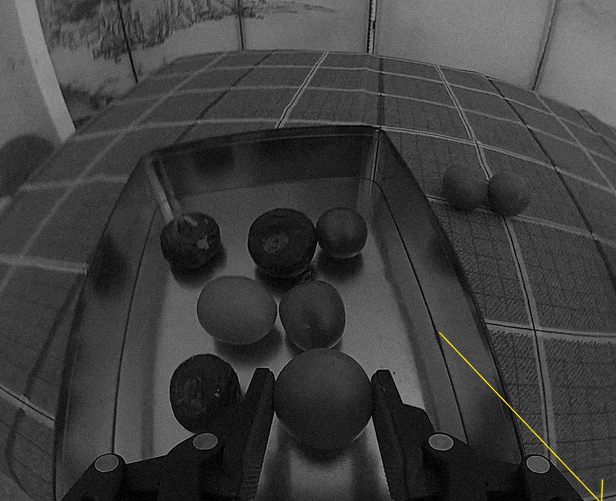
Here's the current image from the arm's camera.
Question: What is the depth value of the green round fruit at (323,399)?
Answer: 10.0 cm

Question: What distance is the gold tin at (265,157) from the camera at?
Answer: 23.7 cm

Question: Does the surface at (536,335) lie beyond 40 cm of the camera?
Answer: No

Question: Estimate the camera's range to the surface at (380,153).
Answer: 22.7 cm

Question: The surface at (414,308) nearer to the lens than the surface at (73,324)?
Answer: No

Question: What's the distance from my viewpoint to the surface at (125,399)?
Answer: 14.5 cm

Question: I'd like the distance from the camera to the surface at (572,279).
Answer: 19.2 cm

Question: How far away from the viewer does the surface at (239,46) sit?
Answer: 103.2 cm

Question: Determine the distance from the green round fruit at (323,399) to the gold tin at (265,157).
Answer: 18.3 cm

